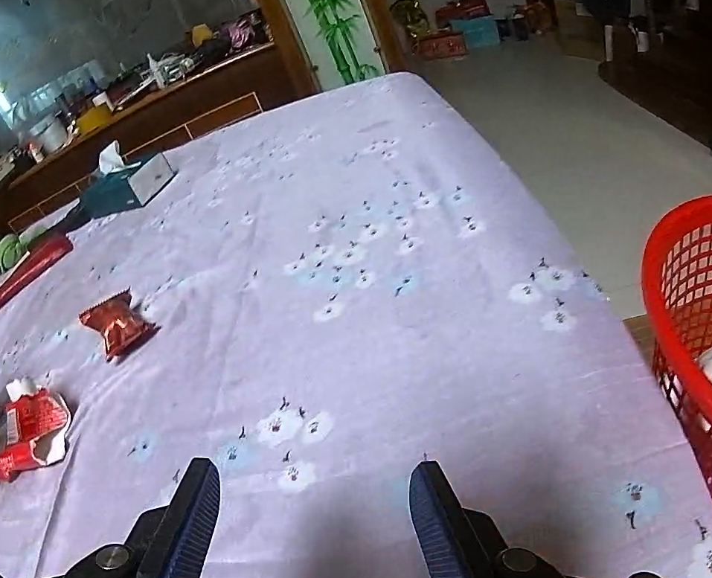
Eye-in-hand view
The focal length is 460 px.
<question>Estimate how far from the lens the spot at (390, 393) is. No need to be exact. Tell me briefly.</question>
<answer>Close to 0.23 m.</answer>
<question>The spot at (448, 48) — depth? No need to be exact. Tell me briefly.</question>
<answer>Somewhere near 3.69 m.</answer>
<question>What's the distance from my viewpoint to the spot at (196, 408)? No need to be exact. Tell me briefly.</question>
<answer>0.27 m or so.</answer>
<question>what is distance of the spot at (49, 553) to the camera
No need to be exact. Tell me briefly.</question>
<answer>I'd estimate 0.20 m.</answer>
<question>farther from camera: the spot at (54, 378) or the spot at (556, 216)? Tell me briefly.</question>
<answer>It's the spot at (556, 216).</answer>
